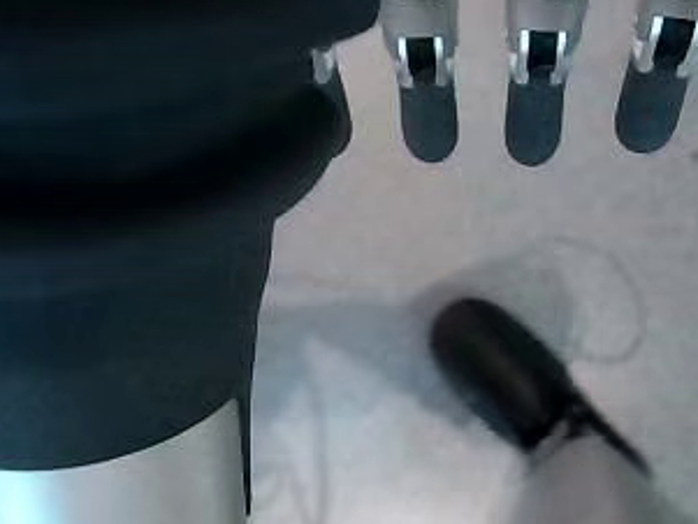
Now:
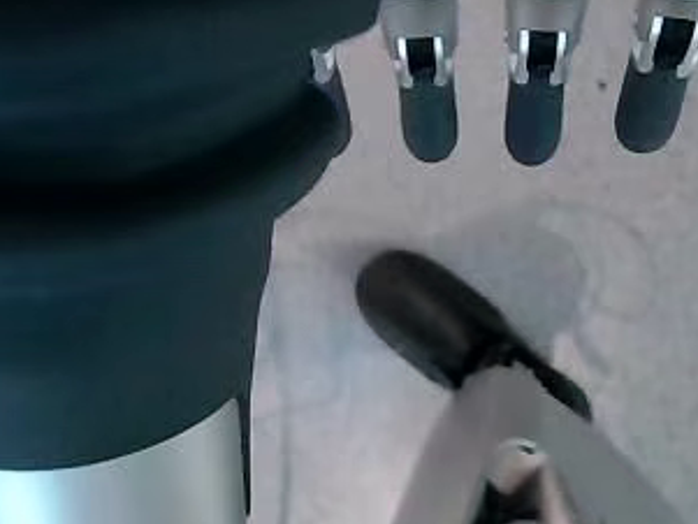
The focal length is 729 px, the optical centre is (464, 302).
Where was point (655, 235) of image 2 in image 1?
out of view
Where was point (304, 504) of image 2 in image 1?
out of view
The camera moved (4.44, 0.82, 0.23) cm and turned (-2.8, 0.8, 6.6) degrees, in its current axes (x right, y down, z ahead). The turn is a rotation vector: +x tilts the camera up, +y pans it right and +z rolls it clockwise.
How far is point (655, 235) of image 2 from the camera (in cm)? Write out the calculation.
Same point in image 1: out of view, so can't triangulate
Depth by eye ≈ 53.6 cm
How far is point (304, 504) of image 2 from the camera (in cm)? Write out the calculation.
Same point in image 1: out of view, so can't triangulate
Depth by eye ≈ 55.1 cm
